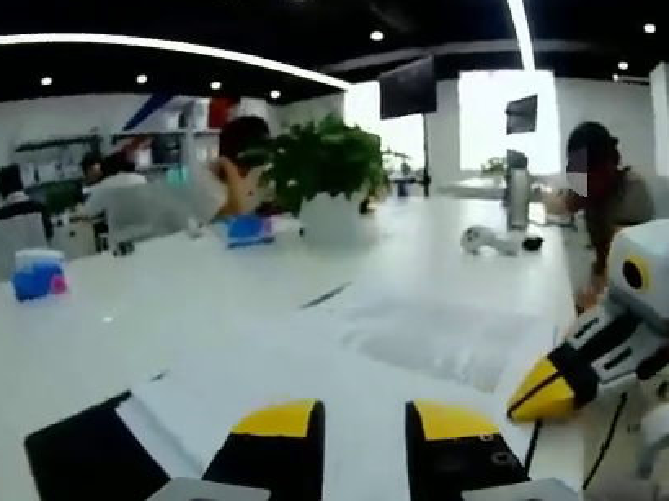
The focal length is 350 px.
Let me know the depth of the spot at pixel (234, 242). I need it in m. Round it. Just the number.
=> 0.87
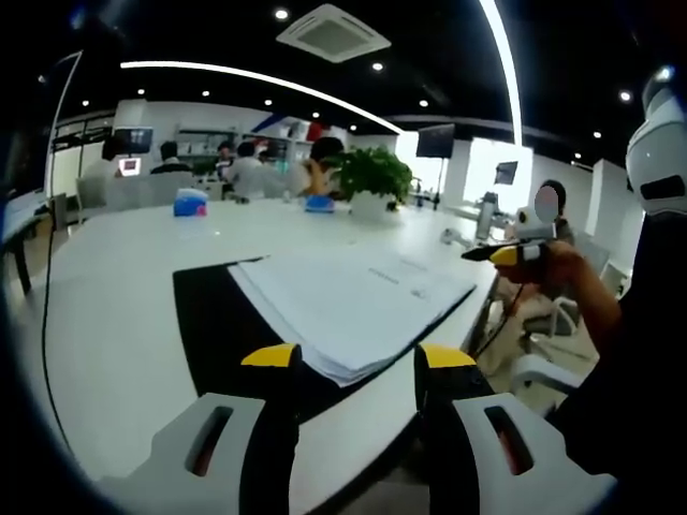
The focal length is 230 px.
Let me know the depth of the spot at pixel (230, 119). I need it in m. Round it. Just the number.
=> 4.07
